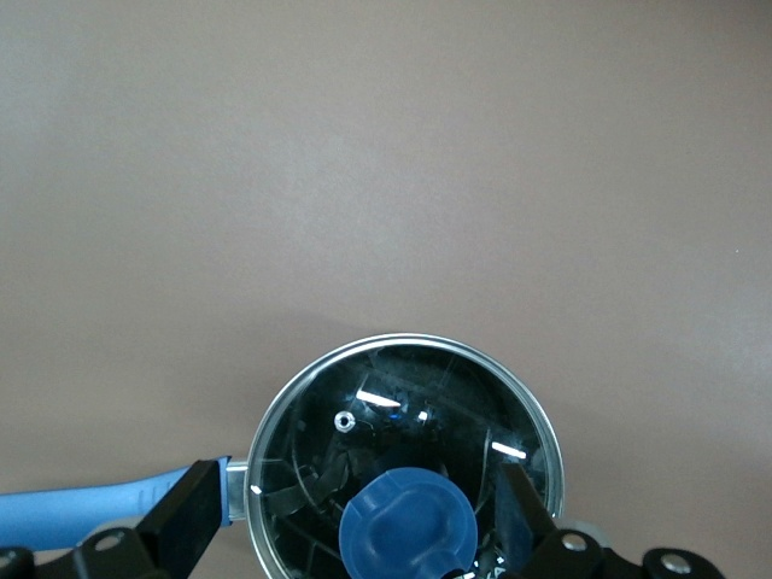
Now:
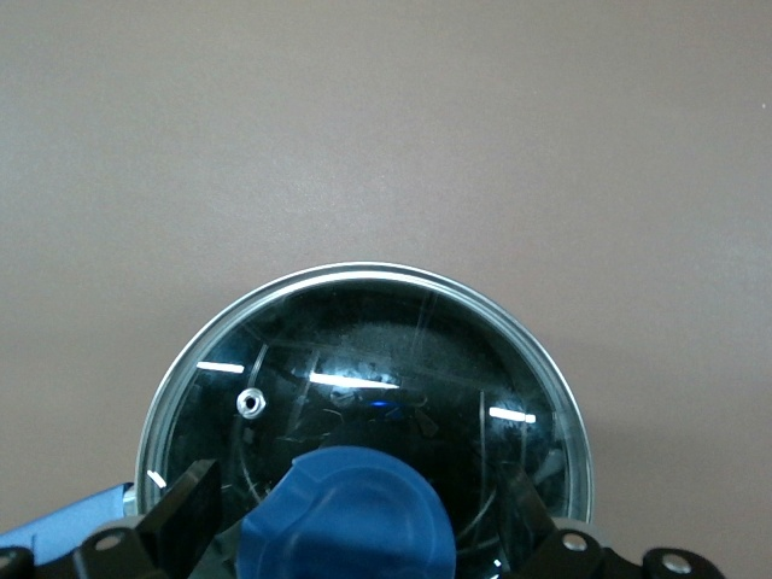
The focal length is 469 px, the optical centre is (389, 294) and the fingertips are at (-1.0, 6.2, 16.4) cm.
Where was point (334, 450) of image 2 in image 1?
[410, 469]
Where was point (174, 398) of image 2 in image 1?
[283, 403]
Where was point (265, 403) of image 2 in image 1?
[355, 423]
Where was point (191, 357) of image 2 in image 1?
[301, 380]
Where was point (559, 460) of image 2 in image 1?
[539, 478]
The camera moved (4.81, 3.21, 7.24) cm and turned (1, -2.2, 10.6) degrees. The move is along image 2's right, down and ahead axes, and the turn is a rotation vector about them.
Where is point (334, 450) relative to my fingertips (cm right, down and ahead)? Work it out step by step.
Same point in image 1: (410, 469)
Lens distortion: small
With the camera's turn undone = (410, 469) rotated by (-1, 2.2, -10.6) degrees = (461, 470)
Parallax in x = 461 - 334 = 127 px
Pixels from centre = 461 - 389 = 72 px
Depth = (focal length * move right - pixels from centre * move ahead) / parallax = (469 * 4.81 - 72 * 7.24) / 127 = (2255.89 - 521.28) / 127 = 1734.61 / 127 = 13.7 cm
Right of the camera = (x - centre x) * depth / focal length = (334 - 389) * 13.7 / 469 = -1.6 cm
Down from the camera = (y - centre y) * depth / focal length = (450 - 294) * 13.7 / 469 = 4.6 cm
Offset = (right, down, depth) - fingertips = (-1.6, 4.6, 13.7) - (-1.0, 6.2, 16.4) = (-0.6, -1.6, -2.7) cm
Between the fingers? no
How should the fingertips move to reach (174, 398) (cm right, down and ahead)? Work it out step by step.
Same point in image 1: (283, 403)
Lens distortion: small
With the camera's turn undone = (283, 403) rotated by (-1, 2.2, -10.6) degrees = (324, 427)
Parallax in x = 324 - 174 = 150 px
Pixels from centre = 324 - 389 = -65 px
Depth = (focal length * move right - pixels from centre * move ahead) / parallax = (469 * 4.81 - (-65) * 7.24) / 150 = (2255.89 - (-470.6)) / 150 = 2726.49 / 150 = 18.2 cm
Right of the camera = (x - centre x) * depth / focal length = (174 - 389) * 18.2 / 469 = -8.3 cm
Down from the camera = (y - centre y) * depth / focal length = (398 - 294) * 18.2 / 469 = 4.0 cm
Offset = (right, down, depth) - fingertips = (-8.3, 4.0, 18.2) - (-1.0, 6.2, 16.4) = (-7.3, -2.2, 1.8) cm
Between the fingers? no
